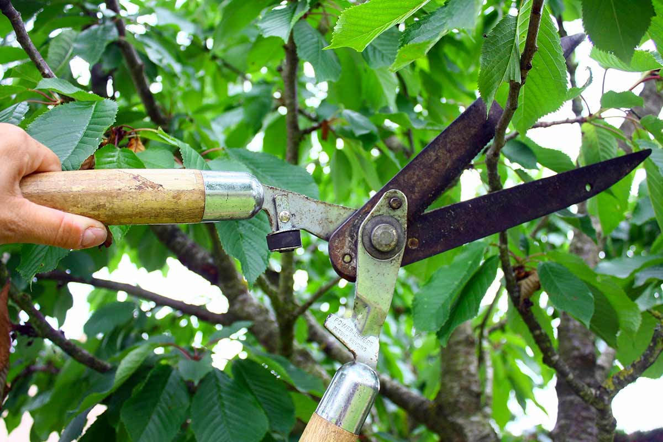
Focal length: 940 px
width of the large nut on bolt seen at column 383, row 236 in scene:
0.030 m
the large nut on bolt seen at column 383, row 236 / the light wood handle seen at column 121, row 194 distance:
0.177 m
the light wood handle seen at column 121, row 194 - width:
0.035 m
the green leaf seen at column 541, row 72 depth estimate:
0.631 m
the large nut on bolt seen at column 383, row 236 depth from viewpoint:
0.642 m
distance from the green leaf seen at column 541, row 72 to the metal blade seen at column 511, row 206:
0.100 m
